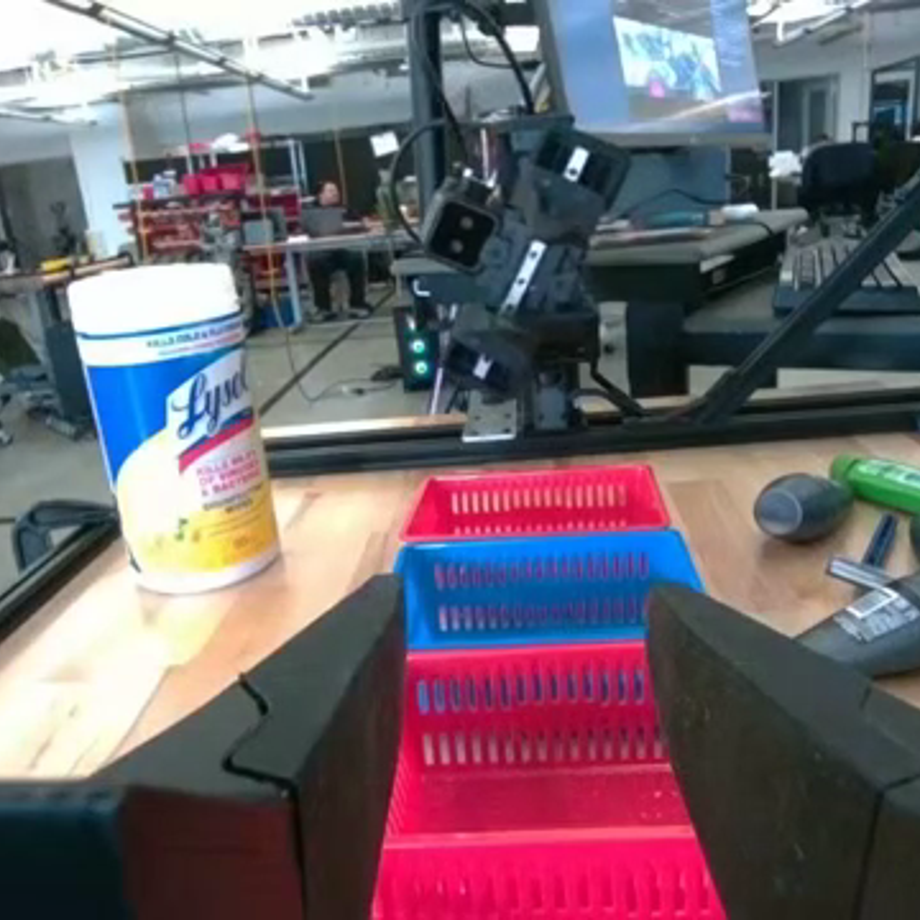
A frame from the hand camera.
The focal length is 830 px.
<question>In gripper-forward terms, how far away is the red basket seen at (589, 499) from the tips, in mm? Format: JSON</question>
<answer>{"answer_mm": 329}</answer>
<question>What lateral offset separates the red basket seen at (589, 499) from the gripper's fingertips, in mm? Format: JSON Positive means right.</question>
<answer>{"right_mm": 64}</answer>
